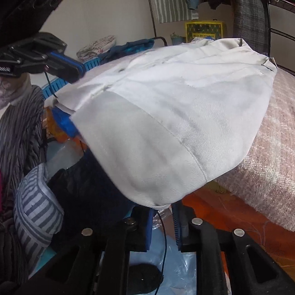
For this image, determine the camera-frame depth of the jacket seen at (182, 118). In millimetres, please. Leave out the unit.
99

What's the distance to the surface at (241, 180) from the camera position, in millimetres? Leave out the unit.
95

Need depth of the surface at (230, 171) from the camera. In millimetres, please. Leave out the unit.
100

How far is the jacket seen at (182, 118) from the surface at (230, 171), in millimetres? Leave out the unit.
59

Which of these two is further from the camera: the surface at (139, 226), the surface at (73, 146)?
surface at (73, 146)

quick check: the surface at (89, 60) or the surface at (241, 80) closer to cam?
surface at (241, 80)

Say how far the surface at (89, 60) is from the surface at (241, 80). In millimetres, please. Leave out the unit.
2346

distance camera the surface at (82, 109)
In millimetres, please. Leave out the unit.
124

